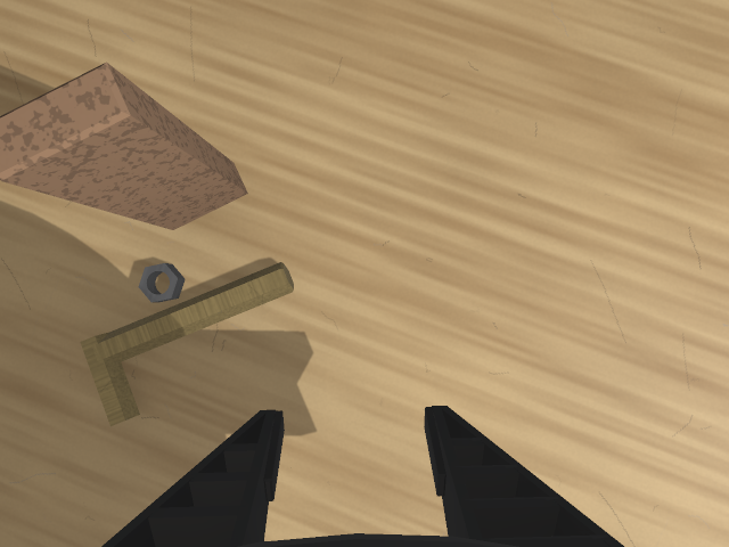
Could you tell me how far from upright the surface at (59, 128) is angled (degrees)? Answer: 90
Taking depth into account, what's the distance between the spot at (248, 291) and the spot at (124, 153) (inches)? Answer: 2
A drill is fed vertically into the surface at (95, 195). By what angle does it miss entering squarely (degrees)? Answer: 90
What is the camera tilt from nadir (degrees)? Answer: 5
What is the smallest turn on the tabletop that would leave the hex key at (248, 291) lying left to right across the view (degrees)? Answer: 22
